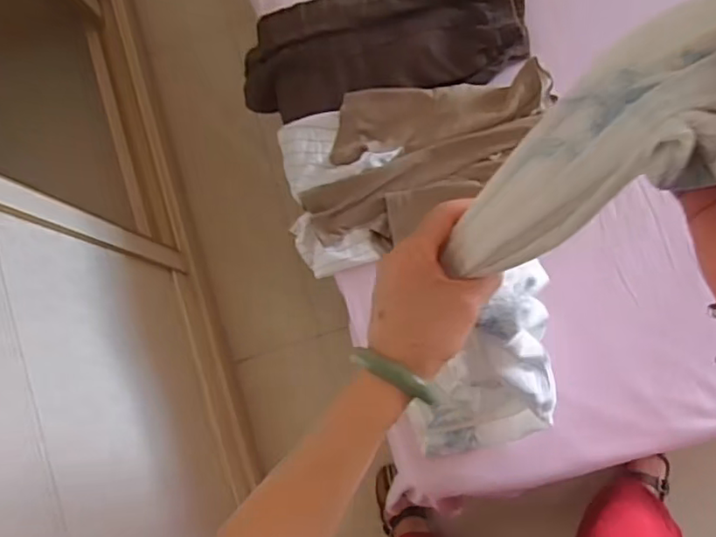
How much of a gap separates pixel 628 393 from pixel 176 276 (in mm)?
924

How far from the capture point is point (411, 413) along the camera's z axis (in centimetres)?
83.2

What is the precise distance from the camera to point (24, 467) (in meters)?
0.72

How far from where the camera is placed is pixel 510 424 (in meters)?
0.78

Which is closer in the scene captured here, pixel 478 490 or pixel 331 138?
pixel 478 490

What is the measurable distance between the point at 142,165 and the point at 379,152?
726 millimetres

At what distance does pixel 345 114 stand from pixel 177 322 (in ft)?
1.86

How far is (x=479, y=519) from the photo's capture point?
4.316 feet

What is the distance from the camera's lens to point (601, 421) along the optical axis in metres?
0.78

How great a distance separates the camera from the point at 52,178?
64.34 inches

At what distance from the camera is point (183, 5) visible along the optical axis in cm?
191.4

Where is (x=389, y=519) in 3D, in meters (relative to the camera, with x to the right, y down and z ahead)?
(0.071, 0.544, 1.201)

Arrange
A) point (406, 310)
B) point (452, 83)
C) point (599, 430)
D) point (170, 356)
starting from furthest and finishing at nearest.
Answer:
point (170, 356)
point (452, 83)
point (599, 430)
point (406, 310)

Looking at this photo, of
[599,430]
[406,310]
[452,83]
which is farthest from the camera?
[452,83]

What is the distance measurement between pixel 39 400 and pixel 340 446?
0.61 meters

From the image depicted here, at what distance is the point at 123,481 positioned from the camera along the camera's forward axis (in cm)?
87.1

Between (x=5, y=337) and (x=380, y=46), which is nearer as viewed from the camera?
(x=5, y=337)

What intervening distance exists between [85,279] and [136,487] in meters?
0.33

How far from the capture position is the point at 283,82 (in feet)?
3.24

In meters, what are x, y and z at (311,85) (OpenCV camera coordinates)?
(-0.063, -0.275, 0.970)

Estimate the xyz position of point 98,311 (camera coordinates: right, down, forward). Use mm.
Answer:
(-401, 76, 977)

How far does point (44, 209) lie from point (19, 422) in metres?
0.37

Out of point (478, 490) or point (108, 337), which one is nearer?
point (478, 490)
